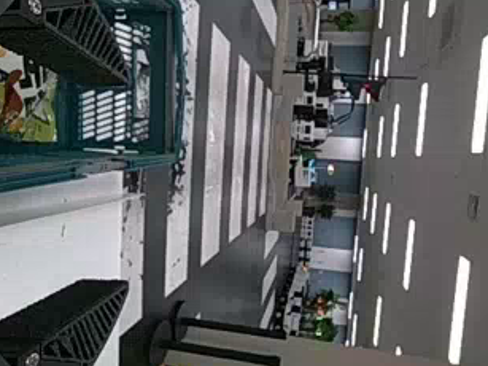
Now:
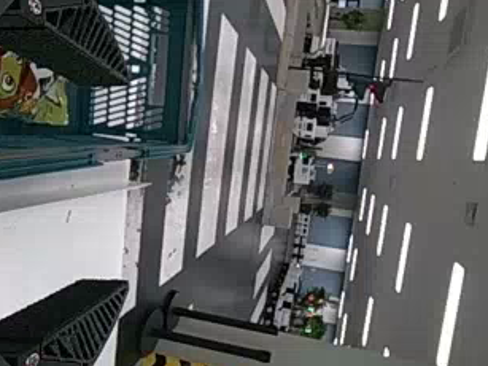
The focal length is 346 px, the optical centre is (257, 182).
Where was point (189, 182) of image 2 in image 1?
[190, 191]
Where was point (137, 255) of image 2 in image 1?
[141, 267]
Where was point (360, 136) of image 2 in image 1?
[359, 135]
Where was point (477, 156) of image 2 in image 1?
[475, 149]
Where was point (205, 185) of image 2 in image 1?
[206, 193]
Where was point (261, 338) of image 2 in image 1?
[269, 343]
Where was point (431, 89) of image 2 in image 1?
[426, 85]
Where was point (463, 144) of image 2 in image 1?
[460, 137]
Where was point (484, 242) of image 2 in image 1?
out of view
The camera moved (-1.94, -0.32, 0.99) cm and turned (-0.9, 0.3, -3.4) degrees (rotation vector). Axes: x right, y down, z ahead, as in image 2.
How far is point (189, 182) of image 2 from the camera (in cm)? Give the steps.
In image 1: (190, 191)
Lens distortion: small
Corrected for the turn = (190, 191) rotated by (0.9, -0.3, 3.4) degrees = (188, 182)
Parallax in x = 188 − 189 = -1 px, too small to triangulate
Depth ≈ 285.0 cm
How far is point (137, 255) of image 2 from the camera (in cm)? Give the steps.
In image 1: (141, 267)
Lens distortion: small
Corrected for the turn = (141, 267) rotated by (0.9, -0.3, 3.4) degrees = (135, 254)
Parallax in x = 135 − 137 = -2 px, too small to triangulate
Depth ≈ 216.4 cm
